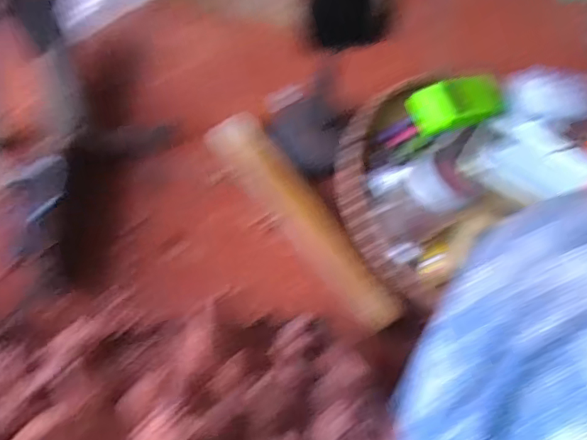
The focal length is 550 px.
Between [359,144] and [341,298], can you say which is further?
[359,144]

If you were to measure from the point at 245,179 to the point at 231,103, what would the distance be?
0.354 feet

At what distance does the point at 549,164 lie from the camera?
22.18 inches

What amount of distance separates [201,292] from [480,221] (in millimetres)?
291

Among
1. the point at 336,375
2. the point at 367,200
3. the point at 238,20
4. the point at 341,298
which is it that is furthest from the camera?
the point at 238,20

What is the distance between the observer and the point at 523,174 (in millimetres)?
556

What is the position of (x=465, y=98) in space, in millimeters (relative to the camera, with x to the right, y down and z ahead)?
(209, -147, 659)

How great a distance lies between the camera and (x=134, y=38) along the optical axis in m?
0.770

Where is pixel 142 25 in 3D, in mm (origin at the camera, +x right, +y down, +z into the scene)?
(-215, -277, 788)

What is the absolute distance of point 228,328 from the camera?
0.400 metres

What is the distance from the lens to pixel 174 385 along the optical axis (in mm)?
359

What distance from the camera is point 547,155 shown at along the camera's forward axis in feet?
1.871

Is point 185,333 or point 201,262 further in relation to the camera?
point 201,262

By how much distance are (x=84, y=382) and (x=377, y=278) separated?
320 millimetres

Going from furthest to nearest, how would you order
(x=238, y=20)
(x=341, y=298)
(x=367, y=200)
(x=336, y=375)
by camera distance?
1. (x=238, y=20)
2. (x=367, y=200)
3. (x=341, y=298)
4. (x=336, y=375)

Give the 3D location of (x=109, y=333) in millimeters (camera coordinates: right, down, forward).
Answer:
(-130, 81, 392)

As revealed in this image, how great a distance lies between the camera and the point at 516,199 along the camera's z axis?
544 mm

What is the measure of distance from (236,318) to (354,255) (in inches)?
8.36

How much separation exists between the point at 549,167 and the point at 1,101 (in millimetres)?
587

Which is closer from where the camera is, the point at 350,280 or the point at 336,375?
the point at 336,375

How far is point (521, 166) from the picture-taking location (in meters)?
0.560

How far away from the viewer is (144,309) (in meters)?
0.551
